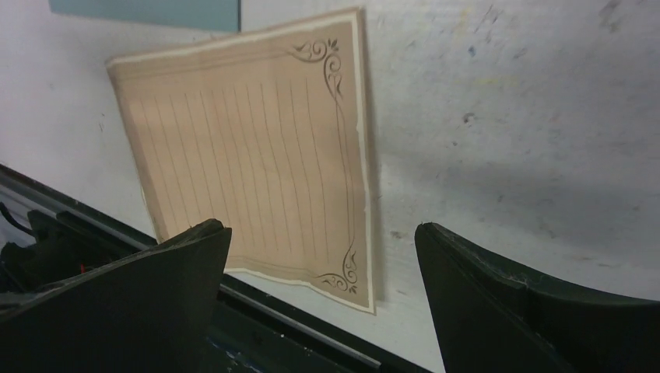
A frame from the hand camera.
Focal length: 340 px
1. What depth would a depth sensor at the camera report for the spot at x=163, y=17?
24.4 centimeters
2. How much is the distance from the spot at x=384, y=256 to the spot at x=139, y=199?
26.1 centimeters
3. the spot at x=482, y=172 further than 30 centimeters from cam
no
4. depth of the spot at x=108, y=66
29.5 centimeters
